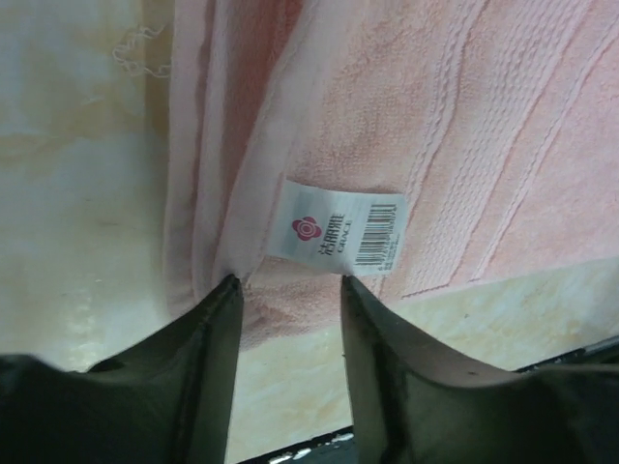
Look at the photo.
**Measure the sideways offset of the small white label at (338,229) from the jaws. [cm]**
Right: 1.7cm

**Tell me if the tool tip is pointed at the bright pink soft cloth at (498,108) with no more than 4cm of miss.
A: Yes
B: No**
B

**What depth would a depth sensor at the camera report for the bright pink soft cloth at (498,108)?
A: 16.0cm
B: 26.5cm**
A

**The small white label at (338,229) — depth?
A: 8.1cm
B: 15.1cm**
B

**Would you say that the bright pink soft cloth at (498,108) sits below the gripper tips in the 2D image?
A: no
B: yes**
A

